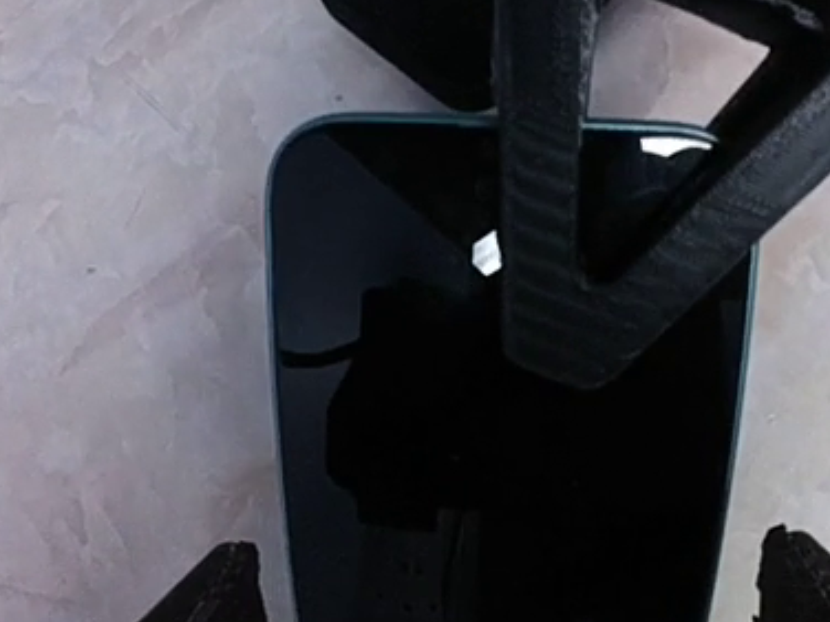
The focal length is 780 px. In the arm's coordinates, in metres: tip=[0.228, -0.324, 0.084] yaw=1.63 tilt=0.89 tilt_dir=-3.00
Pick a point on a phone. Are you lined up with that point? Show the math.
Phone: at (506, 530)
Where the gripper would land if lowered straight down: (526, 571)
Gap right in the image ~ -0.003 m
Gap up in the image ~ 0.007 m
Image right, in the arm's axes = (cos(yaw), sin(yaw)) = (cos(1.63), sin(1.63)) = (-0.059, 0.998)
Image up, in the arm's axes = (-sin(yaw), cos(yaw)) = (-0.998, -0.059)
Move = gap right * image right + gap up * image up = -0.003 * (-0.059, 0.998) + 0.007 * (-0.998, -0.059) = (-0.007, -0.003) m
Goal = tip + move = (0.228, -0.324) + (-0.007, -0.003) = (0.221, -0.327) m
Distance to move = sqrt((-0.007)**2 + (-0.003)**2) = 0.008 m
Lined up (within 0.02 m)? 0.008 < 0.02, so yes
